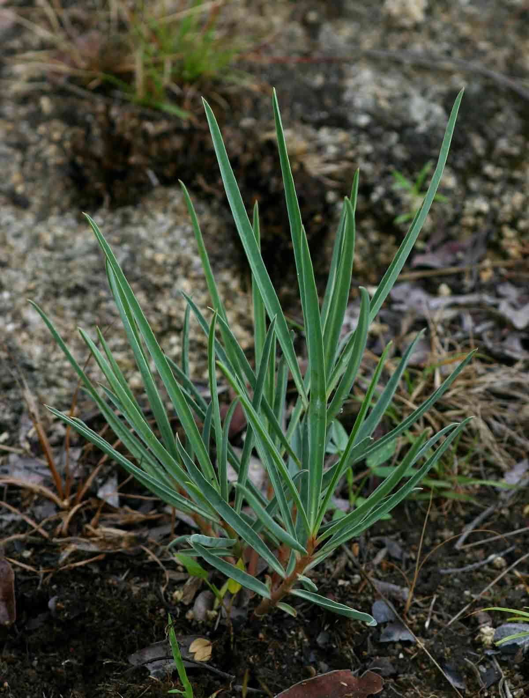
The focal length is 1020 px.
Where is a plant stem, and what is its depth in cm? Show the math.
Pixel: (286, 582)
Edges: (258, 617), (314, 541)
Apparent size = √((314 - 258)² + (617 - 541)²) = 94 px
Actual size ≈ 4.2 cm
Distance from the camera = focal length × actual size / apparent size = 1020 × 4.2 / 94 = 45.6 cm
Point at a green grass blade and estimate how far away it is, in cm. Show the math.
Pixel: (254, 253)
Edges: (203, 101), (306, 404)
Apparent size = √((306 - 203)² + (404 - 101)²) = 320 px
Actual size ≈ 12.8 cm
Distance from the camera = focal length × actual size / apparent size = 1020 × 12.8 / 320 = 40.8 cm
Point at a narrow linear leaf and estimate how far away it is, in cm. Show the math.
Pixel: (334, 607)
Edges: (292, 590), (376, 622)
Apparent size = √((376 - 292)² + (622 - 590)²) = 90 px
Actual size ≈ 3.8 cm
Distance from the camera = focal length × actual size / apparent size = 1020 × 3.8 / 90 = 43.1 cm
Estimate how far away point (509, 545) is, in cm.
53.9
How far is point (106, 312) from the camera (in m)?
0.648
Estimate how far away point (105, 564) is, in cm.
52.2
